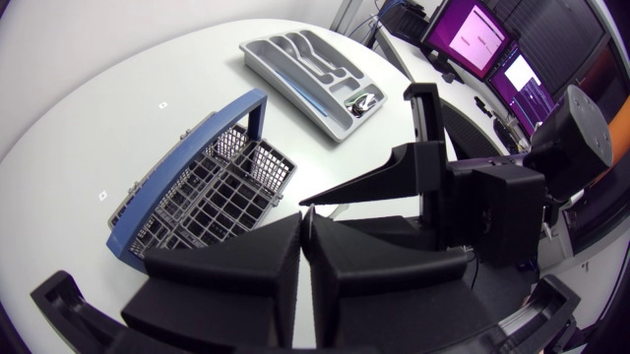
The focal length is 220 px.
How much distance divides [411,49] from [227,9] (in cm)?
102.0

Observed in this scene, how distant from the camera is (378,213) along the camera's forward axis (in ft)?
1.446

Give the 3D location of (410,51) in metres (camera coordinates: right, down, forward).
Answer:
(0.599, -0.621, 1.062)

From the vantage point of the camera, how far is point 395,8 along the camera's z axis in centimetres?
99.7

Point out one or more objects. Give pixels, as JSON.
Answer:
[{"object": "grey drawer organizer", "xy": [294, 59]}]

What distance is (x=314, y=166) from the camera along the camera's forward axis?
0.451m

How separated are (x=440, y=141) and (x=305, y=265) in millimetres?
302

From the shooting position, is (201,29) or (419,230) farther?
(201,29)

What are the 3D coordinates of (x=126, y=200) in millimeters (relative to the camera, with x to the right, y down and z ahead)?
(-209, 46, 195)

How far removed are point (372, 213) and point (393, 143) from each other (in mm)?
231

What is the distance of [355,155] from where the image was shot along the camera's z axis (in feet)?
1.649

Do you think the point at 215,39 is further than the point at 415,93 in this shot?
Yes

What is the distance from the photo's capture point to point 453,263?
1.43 inches

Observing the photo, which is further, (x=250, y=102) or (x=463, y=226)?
(x=250, y=102)

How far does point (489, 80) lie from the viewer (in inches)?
43.47

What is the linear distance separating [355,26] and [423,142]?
1475 millimetres

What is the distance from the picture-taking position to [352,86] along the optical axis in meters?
0.606

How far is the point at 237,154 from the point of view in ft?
0.900
